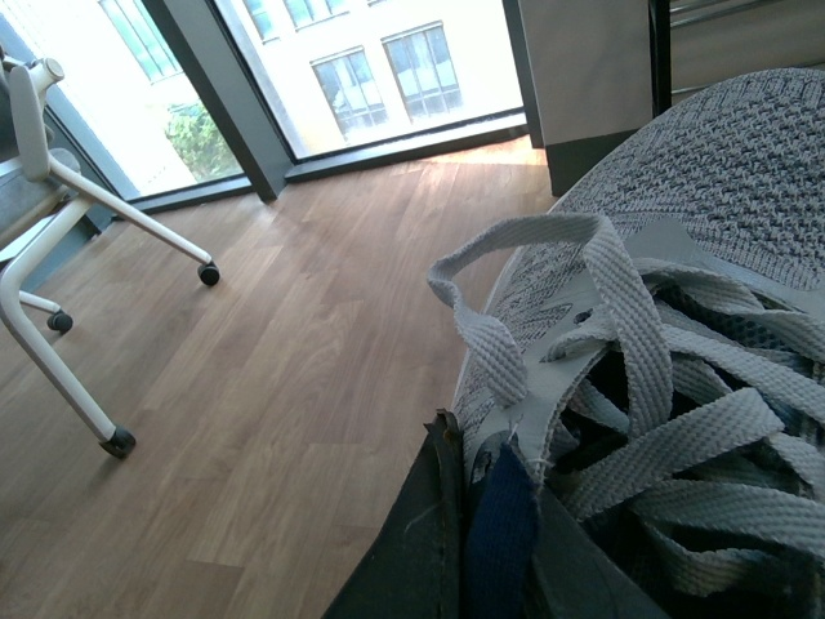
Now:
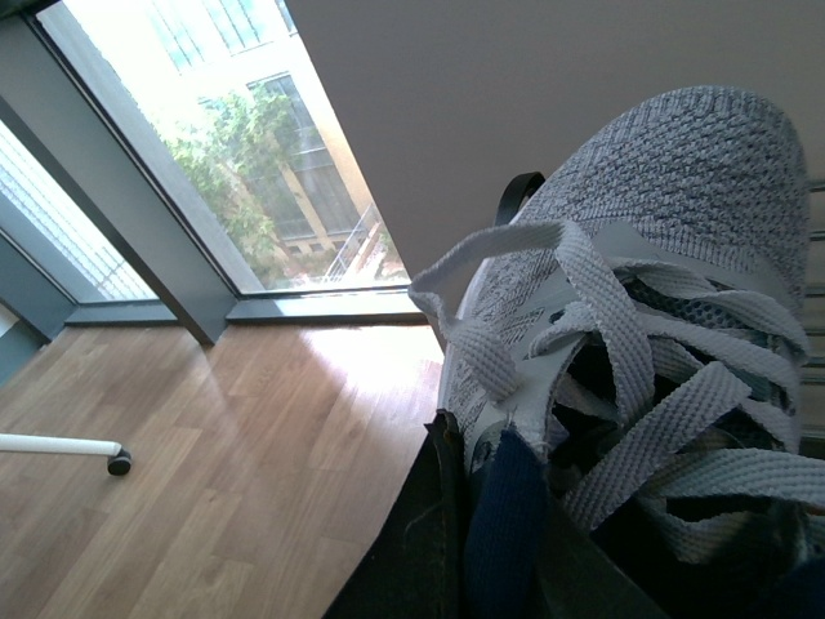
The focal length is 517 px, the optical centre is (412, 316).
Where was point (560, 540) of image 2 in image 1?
on the gripper
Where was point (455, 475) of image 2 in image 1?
on the gripper
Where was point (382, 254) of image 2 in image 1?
hidden
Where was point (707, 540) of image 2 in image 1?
on the gripper
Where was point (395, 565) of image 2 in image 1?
on the gripper
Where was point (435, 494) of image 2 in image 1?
on the gripper
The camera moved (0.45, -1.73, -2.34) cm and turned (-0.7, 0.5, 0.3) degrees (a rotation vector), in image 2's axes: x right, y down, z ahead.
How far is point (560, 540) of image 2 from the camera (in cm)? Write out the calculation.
In image 1: it moves with the camera, so can't triangulate
Estimated depth: about 6.6 cm
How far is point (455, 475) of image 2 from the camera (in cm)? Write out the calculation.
In image 1: it moves with the camera, so can't triangulate
Estimated depth: about 7.8 cm
